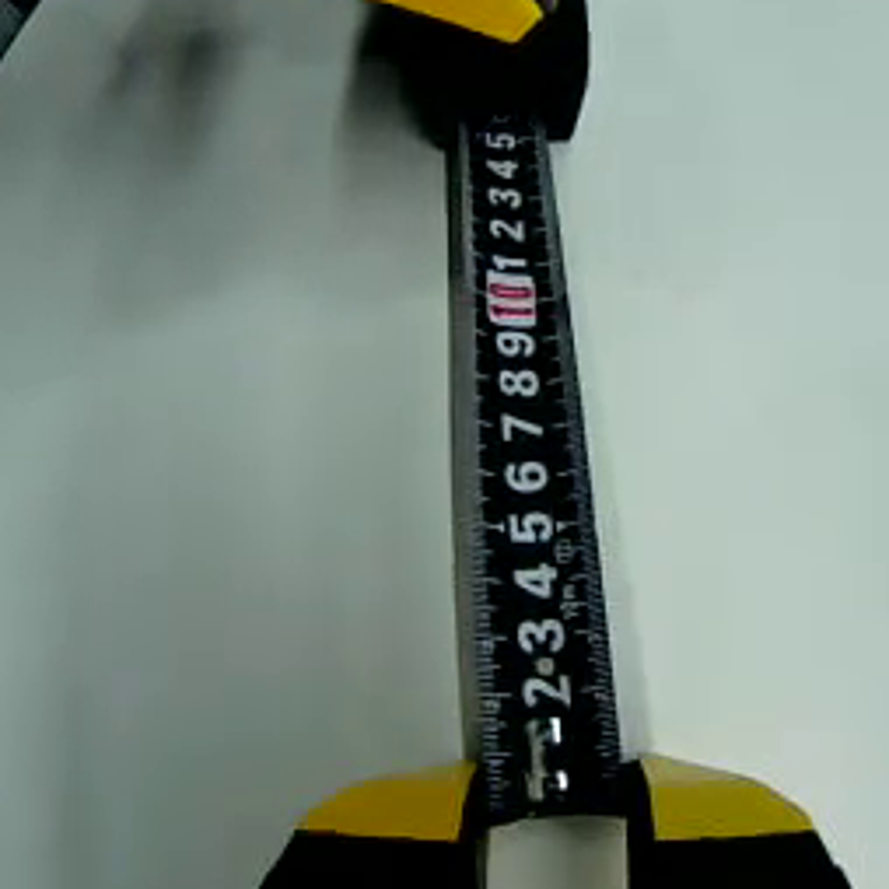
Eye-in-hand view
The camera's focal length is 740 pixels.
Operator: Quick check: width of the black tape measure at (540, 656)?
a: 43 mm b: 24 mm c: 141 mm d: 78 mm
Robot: b
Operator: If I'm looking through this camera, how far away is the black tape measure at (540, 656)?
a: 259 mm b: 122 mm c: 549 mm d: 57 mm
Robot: b
